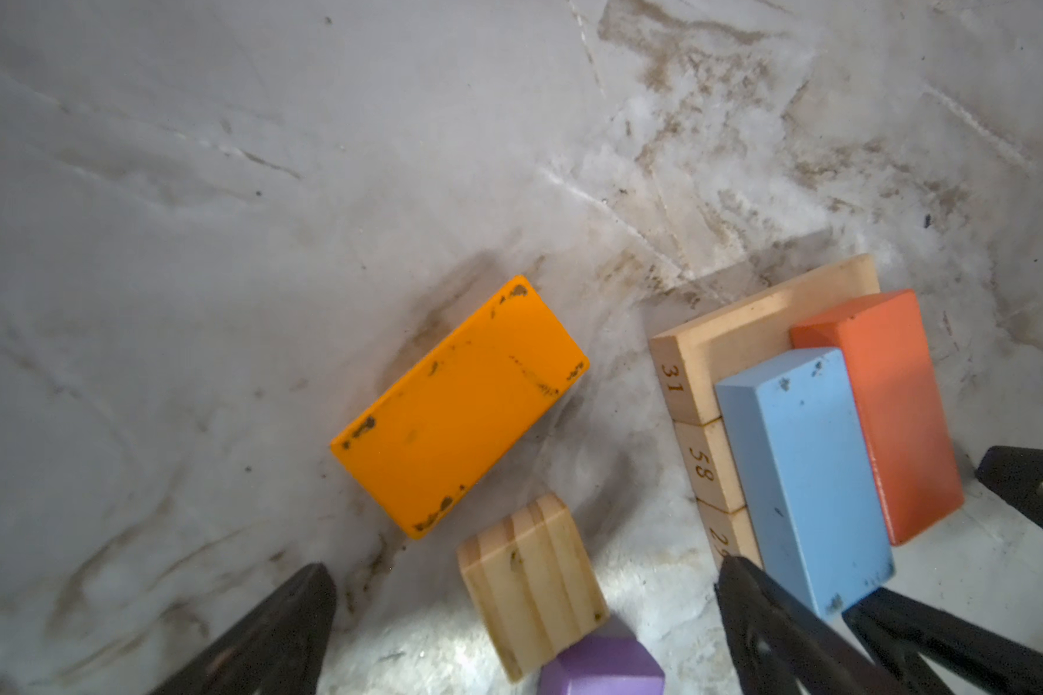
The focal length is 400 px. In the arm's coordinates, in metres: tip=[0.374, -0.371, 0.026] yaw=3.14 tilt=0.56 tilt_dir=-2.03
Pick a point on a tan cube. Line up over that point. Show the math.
Tan cube: pixel (522, 564)
Spot straight below the gripper: (522, 585)
Error right in the image ~ 0.000 m
Error up in the image ~ 0.004 m
Image right, in the arm's axes = (cos(yaw), sin(yaw)) = (cos(3.14), sin(3.14)) = (-1.000, 0.002)
Image up, in the arm's axes = (-sin(yaw), cos(yaw)) = (-0.002, -1.000)
Move = error right * image right + error up * image up = 0.000 * (-1.000, 0.002) + 0.004 * (-0.002, -1.000) = (0.000, -0.004) m
Target = tip + move = (0.374, -0.371) + (0.000, -0.004) = (0.374, -0.375) m
Distance to move = sqrt(0.000**2 + (-0.004)**2) = 0.004 m
Lined up to begin with (within 0.02 m)? 0.004 < 0.02, so yes
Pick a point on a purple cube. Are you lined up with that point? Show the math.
Purple cube: pixel (605, 667)
Spot straight below the gripper: (522, 585)
Error right in the image ~ 0.022 m
Error up in the image ~ -0.024 m
Image right, in the arm's axes = (cos(yaw), sin(yaw)) = (cos(3.14), sin(3.14)) = (-1.000, 0.002)
Image up, in the arm's axes = (-sin(yaw), cos(yaw)) = (-0.002, -1.000)
Move = error right * image right + error up * image up = 0.022 * (-1.000, 0.002) + (-0.024) * (-0.002, -1.000) = (-0.022, 0.024) m
Target = tip + move = (0.374, -0.371) + (-0.022, 0.024) = (0.352, -0.347) m
Distance to move = sqrt((-0.022)**2 + 0.024**2) = 0.033 m
Lined up (within 0.02 m)? 0.033 >= 0.02, so no
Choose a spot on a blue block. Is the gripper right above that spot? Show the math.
Blue block: pixel (788, 410)
Spot straight below the gripper: (522, 585)
Error right in the image ~ 0.064 m
Error up in the image ~ 0.038 m
Image right, in the arm's axes = (cos(yaw), sin(yaw)) = (cos(3.14), sin(3.14)) = (-1.000, 0.002)
Image up, in the arm's axes = (-sin(yaw), cos(yaw)) = (-0.002, -1.000)
Move = error right * image right + error up * image up = 0.064 * (-1.000, 0.002) + 0.038 * (-0.002, -1.000) = (-0.064, -0.038) m
Target = tip + move = (0.374, -0.371) + (-0.064, -0.038) = (0.310, -0.409) m
Distance to move = sqrt((-0.064)**2 + (-0.038)**2) = 0.074 m
Lined up (within 0.02 m)? 0.074 >= 0.02, so no
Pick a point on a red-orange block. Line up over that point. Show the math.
Red-orange block: pixel (874, 326)
Spot straight below the gripper: (522, 585)
Error right in the image ~ 0.092 m
Error up in the image ~ 0.058 m
Image right, in the arm's axes = (cos(yaw), sin(yaw)) = (cos(3.14), sin(3.14)) = (-1.000, 0.002)
Image up, in the arm's axes = (-sin(yaw), cos(yaw)) = (-0.002, -1.000)
Move = error right * image right + error up * image up = 0.092 * (-1.000, 0.002) + 0.058 * (-0.002, -1.000) = (-0.092, -0.058) m
Target = tip + move = (0.374, -0.371) + (-0.092, -0.058) = (0.282, -0.429) m
Distance to move = sqrt((-0.092)**2 + (-0.058)**2) = 0.109 m
Lined up to begin with (within 0.02 m)? 0.109 >= 0.02, so no
